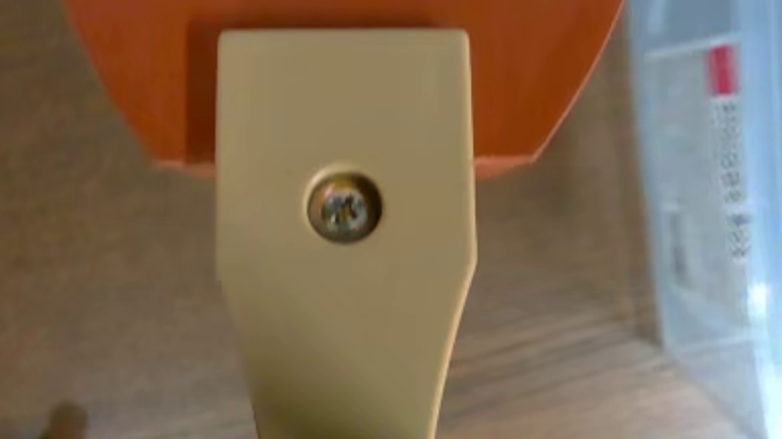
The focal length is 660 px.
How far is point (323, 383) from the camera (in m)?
0.075
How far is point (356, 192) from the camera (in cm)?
7.5
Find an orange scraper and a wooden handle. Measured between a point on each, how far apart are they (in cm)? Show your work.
Orange scraper: pixel (344, 35), depth ≈ 7.5 cm
Wooden handle: pixel (340, 100), depth ≈ 7.4 cm
Gap in the image plane ≈ 0.7 cm
Depth gap = 7.5 - 7.4 = 0.1 cm
Total distance = √(gap in the image plane² + depth gap²) = √(0.7² + 0.1²) = 0.7 cm
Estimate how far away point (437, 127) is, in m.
0.074
